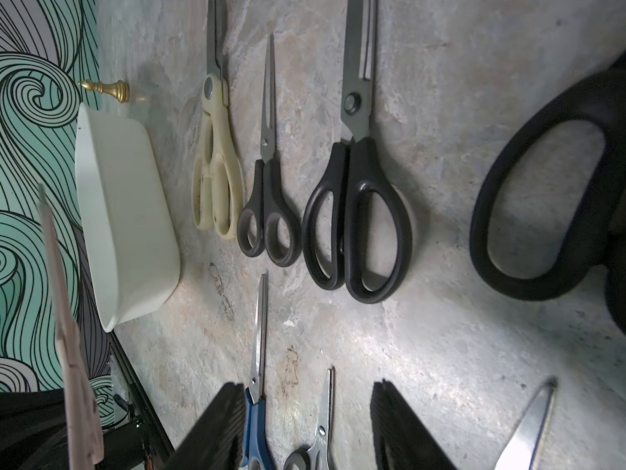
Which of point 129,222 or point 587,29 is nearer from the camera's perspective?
point 587,29

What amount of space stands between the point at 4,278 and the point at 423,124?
77.1 centimetres

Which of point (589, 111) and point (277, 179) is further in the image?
point (277, 179)

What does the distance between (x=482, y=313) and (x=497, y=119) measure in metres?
0.067

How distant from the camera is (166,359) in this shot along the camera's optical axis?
0.390 meters

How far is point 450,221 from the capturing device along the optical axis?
117mm

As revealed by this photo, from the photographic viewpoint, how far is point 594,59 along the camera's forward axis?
0.282 ft

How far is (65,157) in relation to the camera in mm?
553

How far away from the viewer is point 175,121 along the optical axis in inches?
11.80

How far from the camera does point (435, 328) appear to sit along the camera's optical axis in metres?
0.125

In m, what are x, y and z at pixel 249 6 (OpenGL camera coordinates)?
(-0.045, 0.147, -0.194)

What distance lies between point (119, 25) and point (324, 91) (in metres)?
0.442

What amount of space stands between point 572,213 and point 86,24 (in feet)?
2.563

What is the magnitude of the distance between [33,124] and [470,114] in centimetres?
73.1

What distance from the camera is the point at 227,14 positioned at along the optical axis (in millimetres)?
215

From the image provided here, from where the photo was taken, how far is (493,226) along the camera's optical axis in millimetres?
106

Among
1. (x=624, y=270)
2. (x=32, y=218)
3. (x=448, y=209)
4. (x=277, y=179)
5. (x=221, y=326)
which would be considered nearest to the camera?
(x=624, y=270)

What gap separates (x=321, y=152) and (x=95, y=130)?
0.953ft

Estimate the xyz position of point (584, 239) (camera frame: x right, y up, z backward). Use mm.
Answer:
(77, -1, -84)

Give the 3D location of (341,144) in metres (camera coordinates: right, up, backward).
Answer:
(0.014, 0.042, -0.141)

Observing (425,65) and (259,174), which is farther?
(259,174)

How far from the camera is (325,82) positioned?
0.155 m

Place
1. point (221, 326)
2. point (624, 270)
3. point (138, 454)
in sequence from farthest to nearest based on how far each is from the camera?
1. point (138, 454)
2. point (221, 326)
3. point (624, 270)
